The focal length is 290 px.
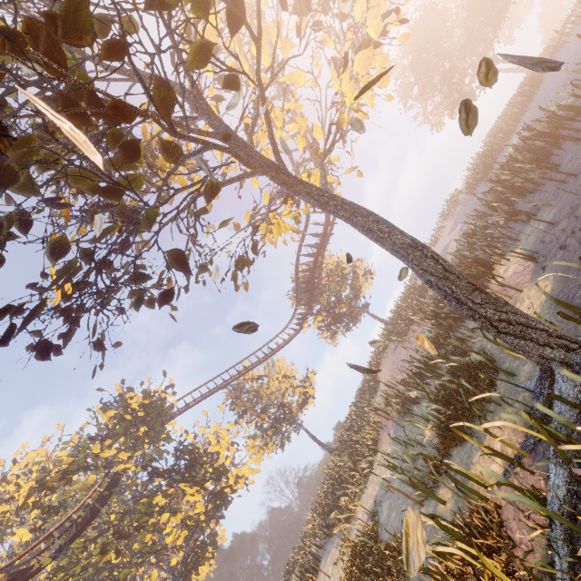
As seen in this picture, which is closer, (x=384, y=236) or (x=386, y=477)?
(x=384, y=236)

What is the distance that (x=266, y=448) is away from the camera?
31953mm

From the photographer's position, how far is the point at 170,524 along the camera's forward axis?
17781 mm

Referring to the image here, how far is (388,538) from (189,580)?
77.1 feet

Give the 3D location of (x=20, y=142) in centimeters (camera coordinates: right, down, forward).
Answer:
(-240, -131, 258)

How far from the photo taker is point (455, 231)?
2622 centimetres

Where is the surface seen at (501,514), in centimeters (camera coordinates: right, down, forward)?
(345, 366, 475)

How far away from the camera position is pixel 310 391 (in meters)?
31.9

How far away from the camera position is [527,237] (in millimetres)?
9359

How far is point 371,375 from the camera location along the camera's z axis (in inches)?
1177

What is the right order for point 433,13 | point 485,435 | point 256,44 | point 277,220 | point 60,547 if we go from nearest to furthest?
point 256,44, point 485,435, point 277,220, point 60,547, point 433,13

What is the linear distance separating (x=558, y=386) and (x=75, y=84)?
22.3 ft

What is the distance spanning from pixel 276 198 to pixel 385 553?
34.6ft

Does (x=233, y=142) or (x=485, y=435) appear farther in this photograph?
(x=485, y=435)

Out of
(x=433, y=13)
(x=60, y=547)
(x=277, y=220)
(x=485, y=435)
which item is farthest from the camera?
(x=433, y=13)

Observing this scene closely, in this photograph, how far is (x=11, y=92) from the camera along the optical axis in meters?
2.85

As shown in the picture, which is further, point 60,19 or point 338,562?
point 338,562

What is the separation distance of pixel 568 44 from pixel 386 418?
26.8 metres

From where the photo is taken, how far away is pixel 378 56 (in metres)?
7.01

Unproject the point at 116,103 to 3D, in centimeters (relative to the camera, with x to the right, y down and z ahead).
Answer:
(-175, -188, 292)

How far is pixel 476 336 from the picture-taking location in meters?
9.79

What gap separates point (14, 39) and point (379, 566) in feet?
40.7

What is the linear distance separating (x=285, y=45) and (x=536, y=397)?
876cm
